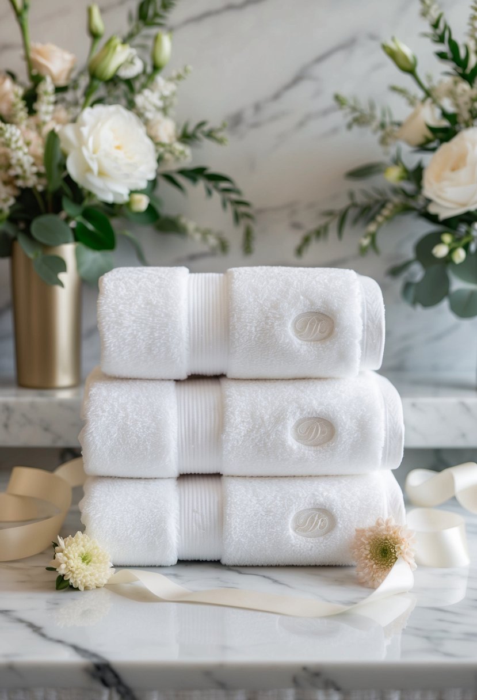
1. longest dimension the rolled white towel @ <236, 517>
The longest side of the rolled white towel @ <236, 517> is approximately 30.1 cm.
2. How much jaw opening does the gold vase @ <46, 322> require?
The estimated width of the gold vase @ <46, 322> is 7.9 cm.
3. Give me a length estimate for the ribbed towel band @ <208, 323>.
Judging from the image, the ribbed towel band @ <208, 323> is about 9.5 cm long.
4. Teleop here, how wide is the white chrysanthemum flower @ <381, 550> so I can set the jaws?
For the white chrysanthemum flower @ <381, 550>, the width is 6.4 cm.
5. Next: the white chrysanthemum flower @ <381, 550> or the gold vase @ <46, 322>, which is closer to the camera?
The nearer to the camera, of the white chrysanthemum flower @ <381, 550> and the gold vase @ <46, 322>, is the white chrysanthemum flower.
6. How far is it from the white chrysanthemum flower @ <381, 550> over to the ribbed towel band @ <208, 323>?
The white chrysanthemum flower @ <381, 550> and the ribbed towel band @ <208, 323> sit about 26.3 cm from each other.
